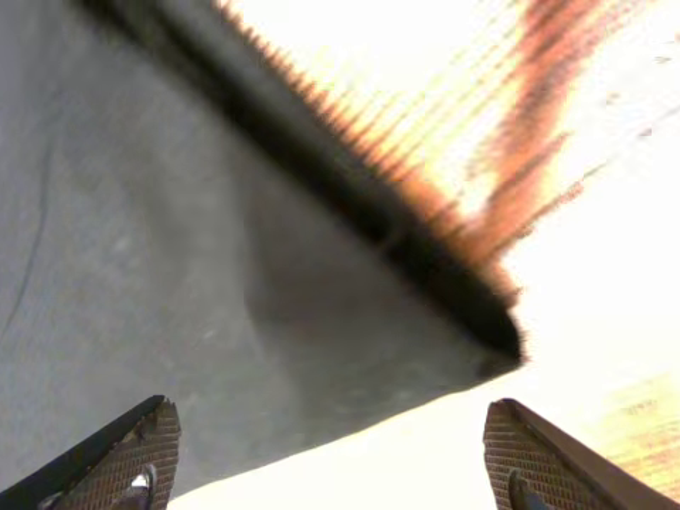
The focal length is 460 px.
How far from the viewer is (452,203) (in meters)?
0.104

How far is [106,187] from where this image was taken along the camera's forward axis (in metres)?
0.128

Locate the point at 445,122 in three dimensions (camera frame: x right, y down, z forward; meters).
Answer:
(0.022, -0.027, 0.094)

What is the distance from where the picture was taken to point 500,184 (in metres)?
0.099

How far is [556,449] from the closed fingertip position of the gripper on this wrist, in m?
0.044

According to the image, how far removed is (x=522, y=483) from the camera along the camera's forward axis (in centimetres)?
8.0

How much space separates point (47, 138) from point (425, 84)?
0.102 meters

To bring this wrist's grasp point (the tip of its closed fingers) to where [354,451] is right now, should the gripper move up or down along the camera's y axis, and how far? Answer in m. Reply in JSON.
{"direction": "down", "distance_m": 0.039}

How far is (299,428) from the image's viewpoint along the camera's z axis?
173mm

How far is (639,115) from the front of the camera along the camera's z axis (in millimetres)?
85

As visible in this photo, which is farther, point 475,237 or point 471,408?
point 471,408

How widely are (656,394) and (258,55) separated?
130 mm

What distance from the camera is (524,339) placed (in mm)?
122

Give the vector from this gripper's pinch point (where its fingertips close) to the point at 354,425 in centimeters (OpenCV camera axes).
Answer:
(0.7, 2.6, 6.8)

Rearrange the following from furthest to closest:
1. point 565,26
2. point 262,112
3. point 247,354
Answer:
point 247,354 → point 262,112 → point 565,26

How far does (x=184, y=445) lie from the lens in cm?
20.5

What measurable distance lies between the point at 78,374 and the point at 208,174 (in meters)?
0.131

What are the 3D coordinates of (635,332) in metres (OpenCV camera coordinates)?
(0.071, 0.019, 0.112)

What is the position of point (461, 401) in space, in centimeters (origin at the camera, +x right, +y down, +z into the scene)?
(3.7, 4.5, 14.2)

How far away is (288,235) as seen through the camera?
121 millimetres

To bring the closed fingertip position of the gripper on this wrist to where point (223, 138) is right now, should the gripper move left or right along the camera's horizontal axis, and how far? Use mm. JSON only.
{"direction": "left", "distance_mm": 26}

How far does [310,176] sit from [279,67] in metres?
0.025

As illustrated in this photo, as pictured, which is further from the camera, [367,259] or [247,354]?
[247,354]

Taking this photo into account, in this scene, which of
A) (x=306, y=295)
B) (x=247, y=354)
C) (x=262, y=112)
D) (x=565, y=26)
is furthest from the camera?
(x=247, y=354)

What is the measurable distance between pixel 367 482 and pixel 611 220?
0.138 meters

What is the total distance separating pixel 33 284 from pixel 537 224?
0.168 meters

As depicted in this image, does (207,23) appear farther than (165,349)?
No
